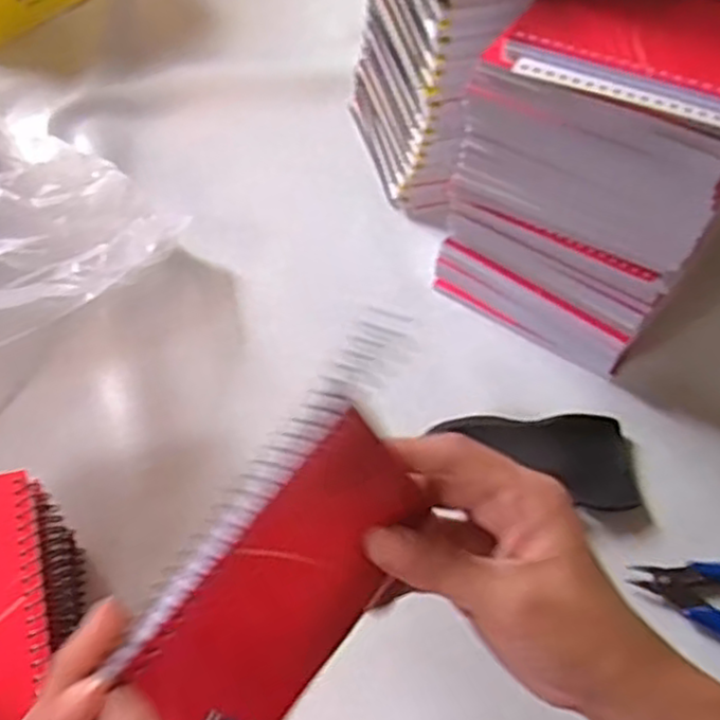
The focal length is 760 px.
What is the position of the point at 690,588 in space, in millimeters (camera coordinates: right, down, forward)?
(172, 124, 440)

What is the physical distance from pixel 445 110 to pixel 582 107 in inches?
4.93

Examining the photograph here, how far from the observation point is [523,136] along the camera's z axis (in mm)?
439

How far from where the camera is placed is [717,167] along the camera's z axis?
1.292ft

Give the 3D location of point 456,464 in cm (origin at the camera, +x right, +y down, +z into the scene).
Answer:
(3.4, 4.1, 30.3)

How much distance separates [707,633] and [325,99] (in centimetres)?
49.0

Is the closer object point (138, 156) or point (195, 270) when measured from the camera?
point (195, 270)

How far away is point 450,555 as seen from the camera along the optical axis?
292 mm

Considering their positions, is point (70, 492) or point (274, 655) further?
point (70, 492)

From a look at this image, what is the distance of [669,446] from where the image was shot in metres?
0.489

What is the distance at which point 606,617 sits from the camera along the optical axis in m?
0.290

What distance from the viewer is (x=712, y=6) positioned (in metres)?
0.421

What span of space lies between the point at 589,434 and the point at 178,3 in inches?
21.84

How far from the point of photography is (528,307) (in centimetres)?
52.1

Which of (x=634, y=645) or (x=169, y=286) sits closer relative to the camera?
(x=634, y=645)

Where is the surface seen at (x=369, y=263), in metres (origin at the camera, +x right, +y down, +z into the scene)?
(0.001, -0.068, 0.567)

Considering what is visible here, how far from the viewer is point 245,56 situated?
0.709 meters

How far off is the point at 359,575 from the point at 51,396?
0.924ft

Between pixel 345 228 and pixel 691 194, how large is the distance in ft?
0.804

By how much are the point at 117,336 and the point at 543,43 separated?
0.304m

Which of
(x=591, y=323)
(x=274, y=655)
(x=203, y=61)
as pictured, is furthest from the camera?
(x=203, y=61)

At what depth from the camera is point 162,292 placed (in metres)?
0.531

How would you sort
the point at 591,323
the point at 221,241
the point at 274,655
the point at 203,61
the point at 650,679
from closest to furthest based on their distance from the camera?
the point at 274,655, the point at 650,679, the point at 591,323, the point at 221,241, the point at 203,61
